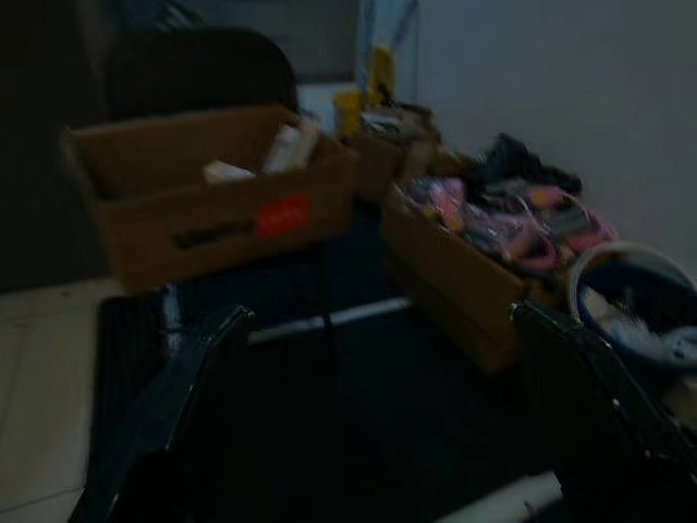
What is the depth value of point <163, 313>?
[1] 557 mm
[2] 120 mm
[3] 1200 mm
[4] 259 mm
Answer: 3
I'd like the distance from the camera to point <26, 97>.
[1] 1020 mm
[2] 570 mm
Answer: 1
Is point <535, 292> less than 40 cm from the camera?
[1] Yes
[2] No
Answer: 2
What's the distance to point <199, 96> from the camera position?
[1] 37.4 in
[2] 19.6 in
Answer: 1
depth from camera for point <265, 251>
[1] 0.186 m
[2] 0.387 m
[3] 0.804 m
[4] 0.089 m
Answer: 3
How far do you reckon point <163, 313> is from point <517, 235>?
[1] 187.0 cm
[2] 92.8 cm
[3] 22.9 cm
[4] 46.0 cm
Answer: 2
